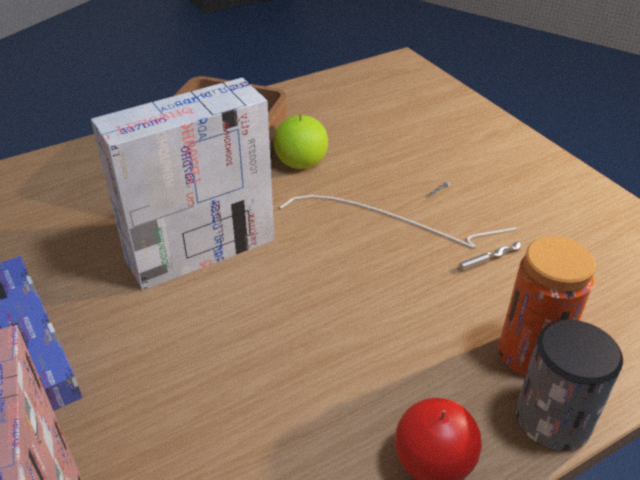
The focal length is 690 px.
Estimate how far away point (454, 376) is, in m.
0.726
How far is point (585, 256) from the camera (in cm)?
65.4
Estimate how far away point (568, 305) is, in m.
0.647
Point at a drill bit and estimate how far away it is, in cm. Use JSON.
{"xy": [487, 256], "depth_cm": 85.1}
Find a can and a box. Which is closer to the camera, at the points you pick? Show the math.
Can: at (568, 384), depth: about 59.6 cm
Box: at (188, 179), depth: about 76.0 cm
Depths: 59.6 < 76.0
Closer to the camera: can
